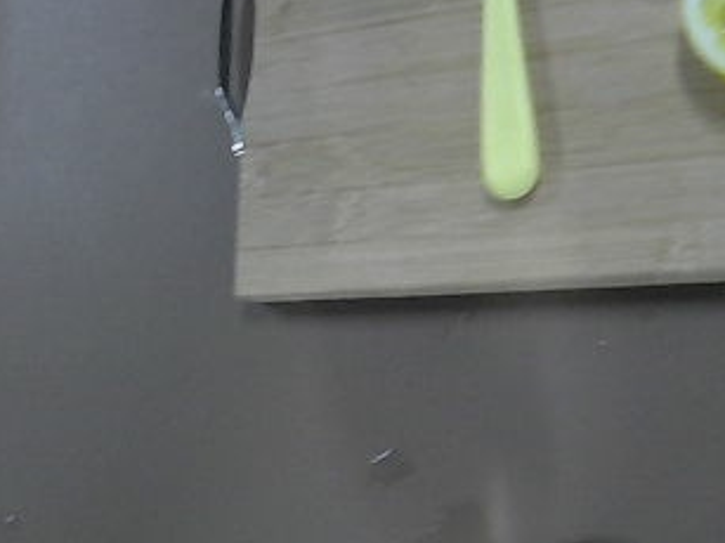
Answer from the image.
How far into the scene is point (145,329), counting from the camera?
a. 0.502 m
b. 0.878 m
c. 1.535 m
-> a.
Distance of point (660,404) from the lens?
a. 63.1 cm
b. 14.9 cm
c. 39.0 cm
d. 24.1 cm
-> c.
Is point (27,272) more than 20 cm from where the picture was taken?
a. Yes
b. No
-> a.
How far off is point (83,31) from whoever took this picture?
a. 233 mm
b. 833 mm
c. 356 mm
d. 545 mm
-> d.
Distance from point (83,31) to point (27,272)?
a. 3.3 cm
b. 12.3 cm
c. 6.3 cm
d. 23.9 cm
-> b.
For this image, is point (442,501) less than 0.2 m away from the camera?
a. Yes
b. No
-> b.
